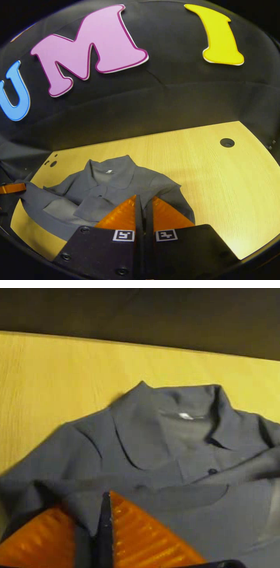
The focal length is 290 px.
> Is point (209, 306) further back in the scene than point (45, 429)? Write 1 for yes and 0 for no.
1
> Is point (46, 369) further back in the scene than point (0, 291)? Write 1 for yes and 0 for no.
1
> What's the 3D distance point (0, 291) to the garment seen at (186, 464) (centimetres)?
38.1 cm
> Could you check if the garment seen at (186, 464) is closer to the camera than 90 cm? Write 1 for yes and 0 for no.
1
